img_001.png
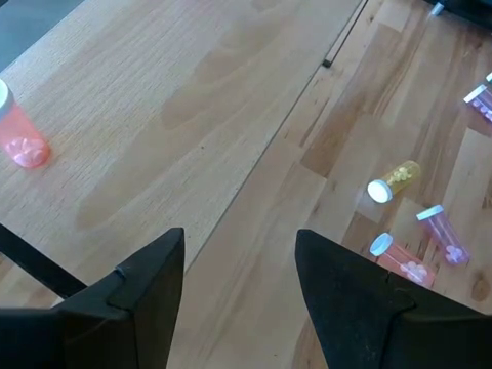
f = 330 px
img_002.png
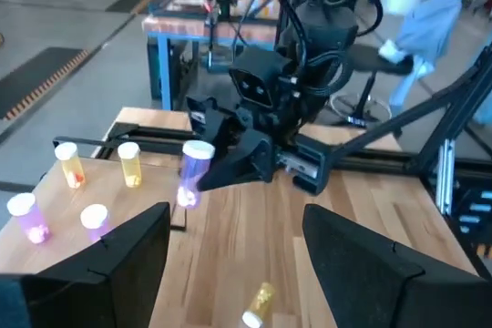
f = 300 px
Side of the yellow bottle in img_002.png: left.
